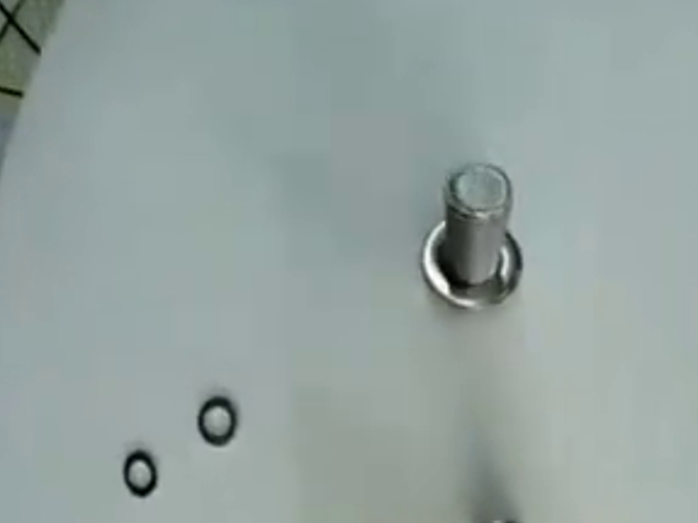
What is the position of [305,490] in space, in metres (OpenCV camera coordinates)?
(-0.019, 0.083, 0.179)

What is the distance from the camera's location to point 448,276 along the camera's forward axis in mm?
184

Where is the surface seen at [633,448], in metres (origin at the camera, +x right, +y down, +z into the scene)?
(0.103, 0.069, 0.160)

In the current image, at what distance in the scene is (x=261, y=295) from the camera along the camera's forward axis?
0.213 meters

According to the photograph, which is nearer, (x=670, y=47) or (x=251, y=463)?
(x=251, y=463)

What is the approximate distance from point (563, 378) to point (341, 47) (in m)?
0.199

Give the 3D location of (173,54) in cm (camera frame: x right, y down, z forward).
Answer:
(-11.2, -12.7, 28.9)

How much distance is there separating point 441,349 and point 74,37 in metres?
0.355

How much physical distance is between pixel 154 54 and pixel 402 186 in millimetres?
193

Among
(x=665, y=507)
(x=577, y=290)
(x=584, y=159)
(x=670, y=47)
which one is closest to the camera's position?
(x=665, y=507)

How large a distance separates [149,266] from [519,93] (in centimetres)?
19.1

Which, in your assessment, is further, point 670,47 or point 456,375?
point 670,47

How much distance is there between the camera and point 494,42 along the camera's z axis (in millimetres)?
247

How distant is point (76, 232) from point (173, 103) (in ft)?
0.282

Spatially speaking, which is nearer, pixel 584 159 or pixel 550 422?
pixel 550 422

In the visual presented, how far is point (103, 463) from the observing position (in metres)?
0.198

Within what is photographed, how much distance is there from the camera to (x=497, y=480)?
0.167m

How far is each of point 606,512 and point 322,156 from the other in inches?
7.50

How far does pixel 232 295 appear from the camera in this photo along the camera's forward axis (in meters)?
0.215

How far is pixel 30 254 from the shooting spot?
25.3 centimetres

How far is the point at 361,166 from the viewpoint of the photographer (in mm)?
228

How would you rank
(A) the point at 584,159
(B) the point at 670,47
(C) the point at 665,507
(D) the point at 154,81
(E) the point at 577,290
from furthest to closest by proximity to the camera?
(D) the point at 154,81
(B) the point at 670,47
(A) the point at 584,159
(E) the point at 577,290
(C) the point at 665,507

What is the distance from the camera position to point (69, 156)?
0.274 meters
